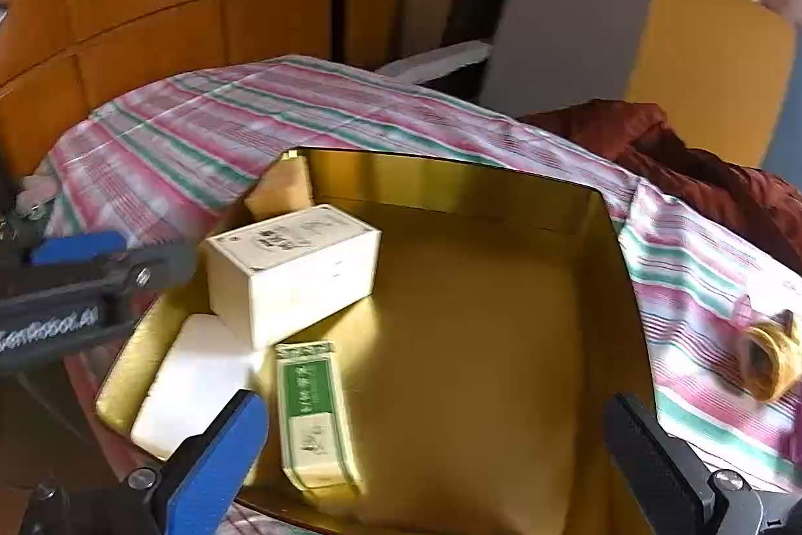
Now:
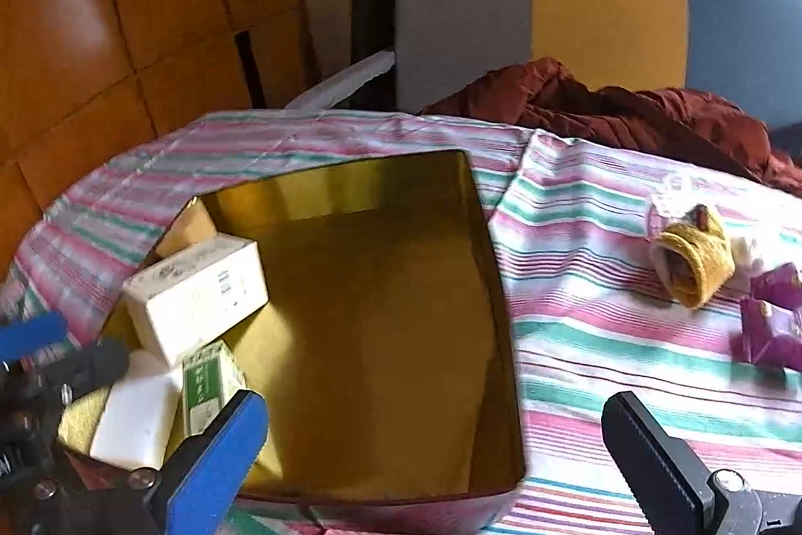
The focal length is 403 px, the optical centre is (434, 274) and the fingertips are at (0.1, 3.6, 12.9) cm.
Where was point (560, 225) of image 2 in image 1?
[662, 289]
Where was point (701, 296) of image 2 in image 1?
[772, 394]
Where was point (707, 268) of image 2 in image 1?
[784, 371]
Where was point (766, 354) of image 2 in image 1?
out of view
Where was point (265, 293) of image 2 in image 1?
[369, 288]
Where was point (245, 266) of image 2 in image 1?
[361, 255]
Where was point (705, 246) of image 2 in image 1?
[786, 351]
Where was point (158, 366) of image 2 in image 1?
[236, 345]
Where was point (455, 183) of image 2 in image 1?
[581, 221]
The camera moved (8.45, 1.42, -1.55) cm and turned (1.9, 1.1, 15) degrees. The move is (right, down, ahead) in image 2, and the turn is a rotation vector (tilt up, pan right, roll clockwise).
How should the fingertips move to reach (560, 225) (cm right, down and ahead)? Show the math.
Match in image 1: (662, 289)
Lens distortion: too large to triangulate
Depth ≈ 33.0 cm
Right of the camera ≈ 10.8 cm
Down from the camera ≈ -4.2 cm
From the fingertips = (right, down, depth) − fingertips = (10.8, -4.2, 33.0) − (0.1, 3.6, 12.9) = (10.7, -7.8, 20.1) cm
Would closing now pinch that exact spot? no
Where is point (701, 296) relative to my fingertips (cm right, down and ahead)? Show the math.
Match in image 1: (772, 394)
Lens distortion: too large to triangulate
Depth ≈ 22.9 cm
Right of the camera ≈ 18.2 cm
Down from the camera ≈ 1.5 cm
From the fingertips = (right, down, depth) − fingertips = (18.2, 1.5, 22.9) − (0.1, 3.6, 12.9) = (18.1, -2.1, 10.0) cm
Would closing now pinch that exact spot? no
